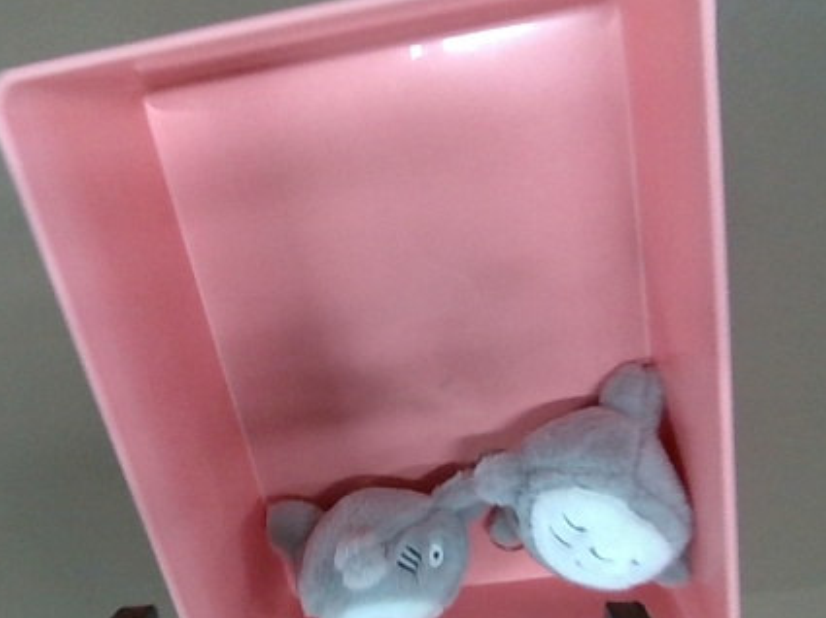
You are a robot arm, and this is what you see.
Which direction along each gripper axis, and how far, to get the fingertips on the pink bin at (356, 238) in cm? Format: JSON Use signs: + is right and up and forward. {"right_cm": -2.3, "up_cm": 8.7, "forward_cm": 21.2}
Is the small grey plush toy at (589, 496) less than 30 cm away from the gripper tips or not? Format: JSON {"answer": true}
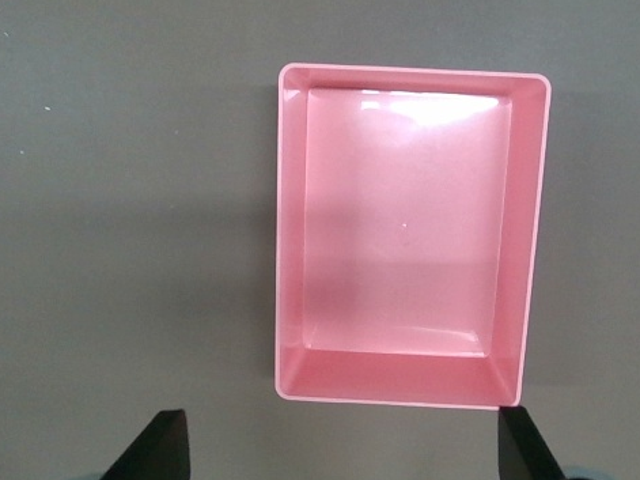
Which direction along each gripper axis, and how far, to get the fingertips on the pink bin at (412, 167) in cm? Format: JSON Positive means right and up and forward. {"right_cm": 5.2, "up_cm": 7.4, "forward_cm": 42.1}
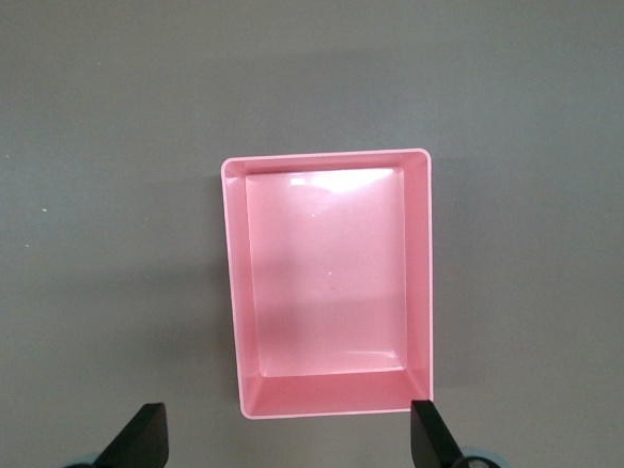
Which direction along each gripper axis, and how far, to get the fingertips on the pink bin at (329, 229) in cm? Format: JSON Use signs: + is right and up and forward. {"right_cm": 3.3, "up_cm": 5.1, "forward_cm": 42.6}
